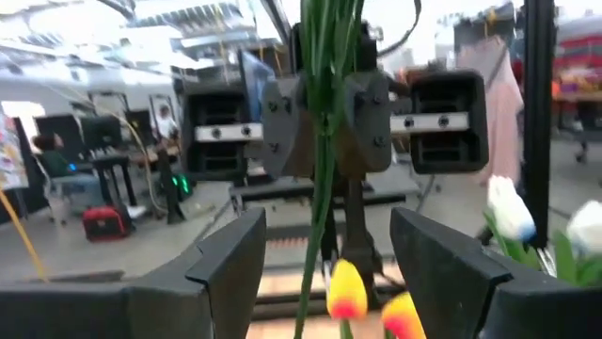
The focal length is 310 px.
Straight-line range from the fingertips to the stems @ 324,161: 38 mm.
